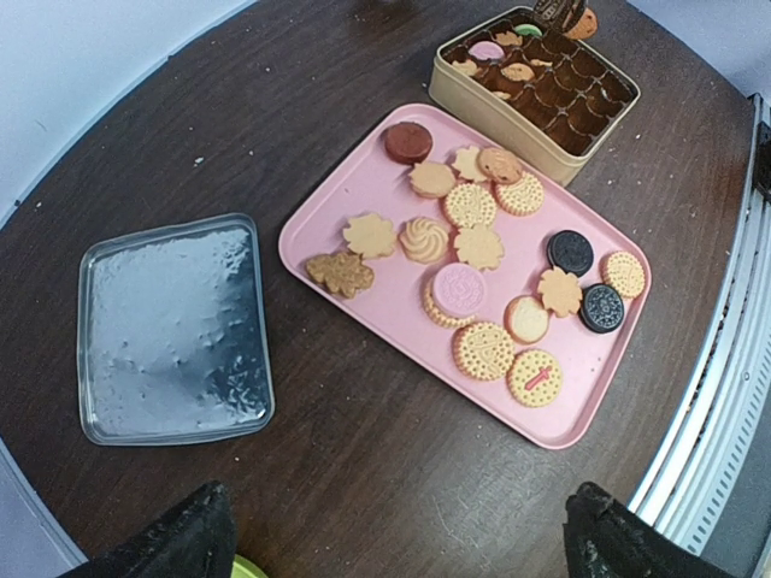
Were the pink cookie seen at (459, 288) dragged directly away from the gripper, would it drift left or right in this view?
right

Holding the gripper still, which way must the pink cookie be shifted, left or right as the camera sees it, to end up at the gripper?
left

